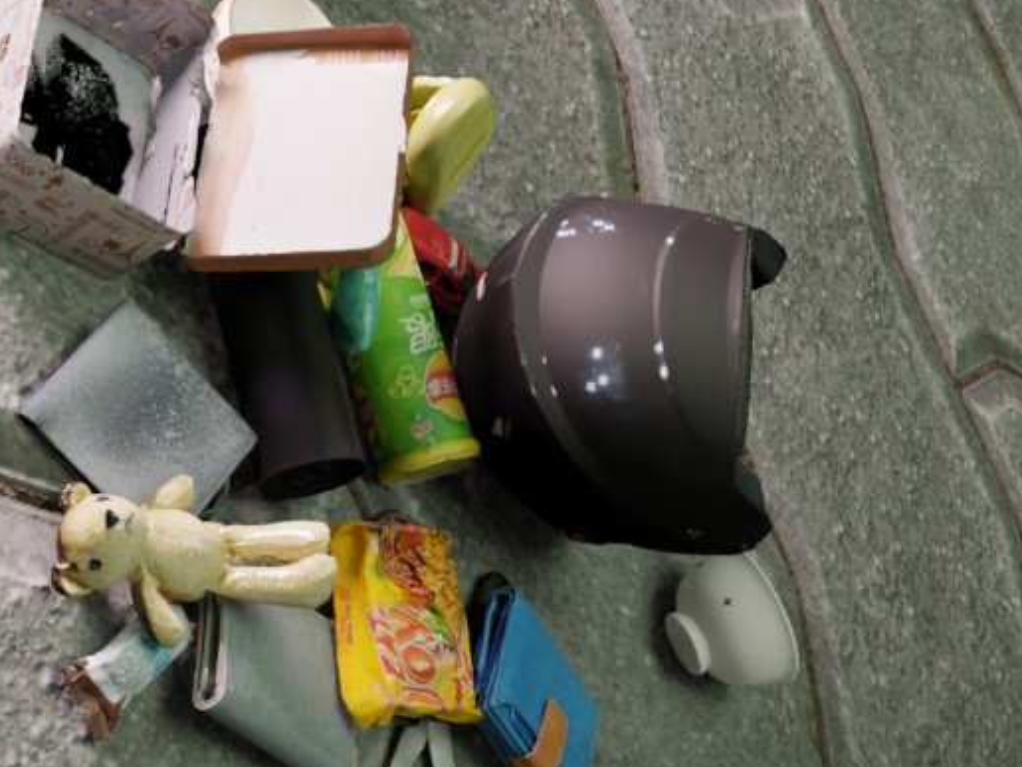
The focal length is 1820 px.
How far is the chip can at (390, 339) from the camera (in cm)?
122.8
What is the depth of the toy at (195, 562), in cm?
100.2
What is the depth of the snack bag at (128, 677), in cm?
100.1
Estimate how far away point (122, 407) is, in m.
1.042
